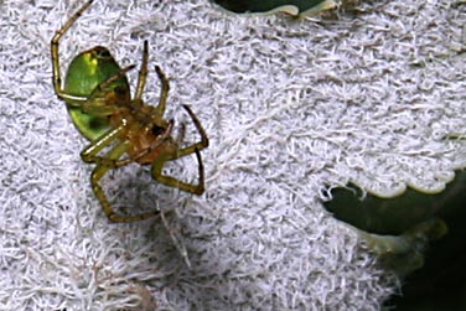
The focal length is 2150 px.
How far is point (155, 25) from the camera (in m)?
0.118
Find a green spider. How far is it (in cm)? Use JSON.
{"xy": [122, 118], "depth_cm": 11.5}
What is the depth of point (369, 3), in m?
0.115
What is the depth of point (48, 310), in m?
0.119
